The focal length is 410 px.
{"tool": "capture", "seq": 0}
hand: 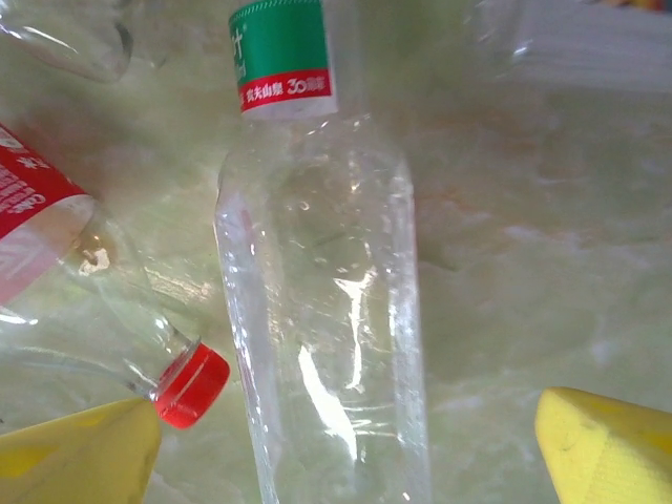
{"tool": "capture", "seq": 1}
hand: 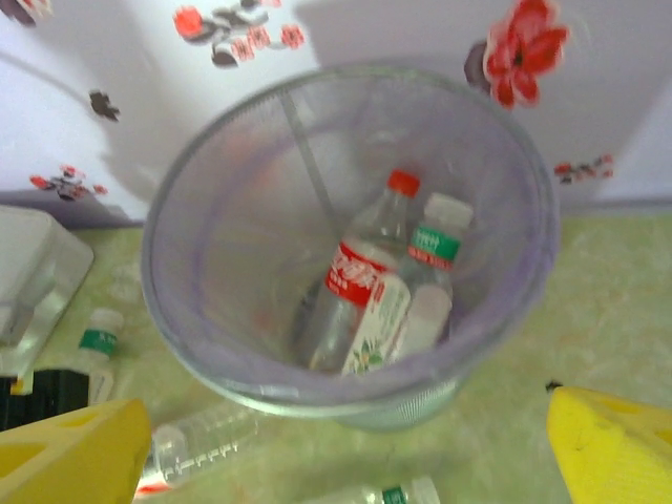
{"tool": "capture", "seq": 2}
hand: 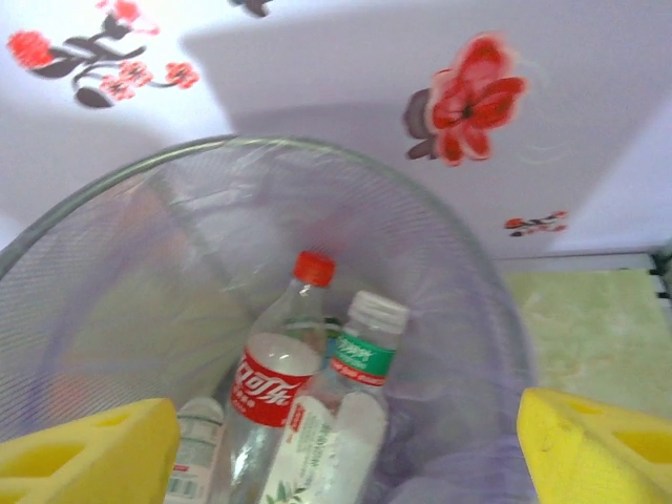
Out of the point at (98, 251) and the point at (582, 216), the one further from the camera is the point at (582, 216).
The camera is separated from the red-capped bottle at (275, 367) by 29.1 centimeters.
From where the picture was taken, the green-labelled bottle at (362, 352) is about 26.6 centimeters away.
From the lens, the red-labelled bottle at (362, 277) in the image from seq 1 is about 37.5 centimeters away.
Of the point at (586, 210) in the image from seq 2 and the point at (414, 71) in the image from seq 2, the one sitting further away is the point at (586, 210) in the image from seq 2.
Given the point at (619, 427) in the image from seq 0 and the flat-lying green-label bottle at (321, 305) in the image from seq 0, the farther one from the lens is the flat-lying green-label bottle at (321, 305) in the image from seq 0.
